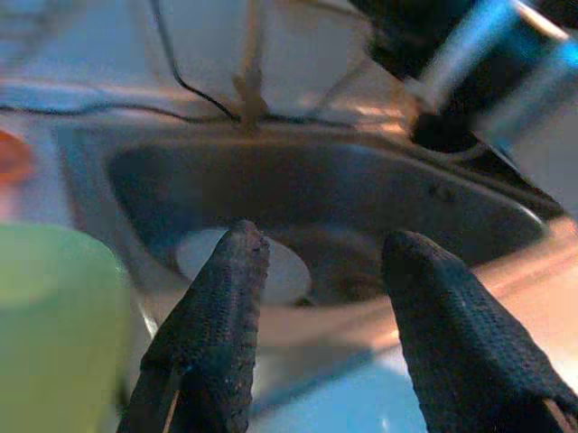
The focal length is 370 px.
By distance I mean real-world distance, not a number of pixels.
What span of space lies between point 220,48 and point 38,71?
0.235 meters

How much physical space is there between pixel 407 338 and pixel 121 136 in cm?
43.7

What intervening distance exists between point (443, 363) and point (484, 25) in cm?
9.7

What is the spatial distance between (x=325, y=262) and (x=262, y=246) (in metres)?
0.531

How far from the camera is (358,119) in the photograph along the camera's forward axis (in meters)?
0.754

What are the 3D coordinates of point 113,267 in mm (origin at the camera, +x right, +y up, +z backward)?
(-88, -25, -180)

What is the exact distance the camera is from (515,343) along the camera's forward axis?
0.060 m

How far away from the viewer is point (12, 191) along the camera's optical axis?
0.275 meters

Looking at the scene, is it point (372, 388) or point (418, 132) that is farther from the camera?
point (418, 132)

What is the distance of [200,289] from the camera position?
0.234 ft

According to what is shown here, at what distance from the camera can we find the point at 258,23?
1.652ft

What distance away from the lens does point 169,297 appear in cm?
19.5

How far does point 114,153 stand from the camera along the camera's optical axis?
1.297 feet

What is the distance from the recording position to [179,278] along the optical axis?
8.43 inches

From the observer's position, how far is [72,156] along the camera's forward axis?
14.01 inches

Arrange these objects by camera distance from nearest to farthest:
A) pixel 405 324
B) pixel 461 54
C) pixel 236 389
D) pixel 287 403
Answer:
pixel 236 389 < pixel 405 324 < pixel 461 54 < pixel 287 403

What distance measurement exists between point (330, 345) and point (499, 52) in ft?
0.458

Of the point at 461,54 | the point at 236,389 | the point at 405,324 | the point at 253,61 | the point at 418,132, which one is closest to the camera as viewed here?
the point at 236,389

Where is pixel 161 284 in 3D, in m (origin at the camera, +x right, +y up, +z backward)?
(-0.072, -0.037, -0.203)

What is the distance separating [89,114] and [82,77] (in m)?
0.046

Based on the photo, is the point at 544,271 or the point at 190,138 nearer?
the point at 544,271

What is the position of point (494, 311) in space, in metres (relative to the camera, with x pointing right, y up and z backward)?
(0.036, -0.017, -0.065)

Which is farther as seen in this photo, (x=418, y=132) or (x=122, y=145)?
(x=418, y=132)
